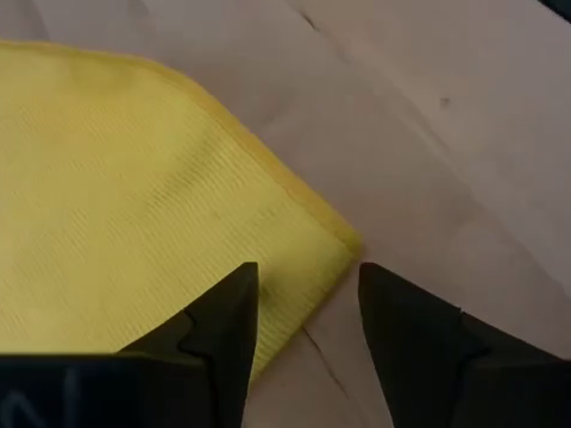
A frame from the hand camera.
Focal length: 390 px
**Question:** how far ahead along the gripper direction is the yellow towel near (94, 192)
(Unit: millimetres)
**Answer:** 40 millimetres

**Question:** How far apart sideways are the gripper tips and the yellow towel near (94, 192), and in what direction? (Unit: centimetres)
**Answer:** left by 8.0 centimetres

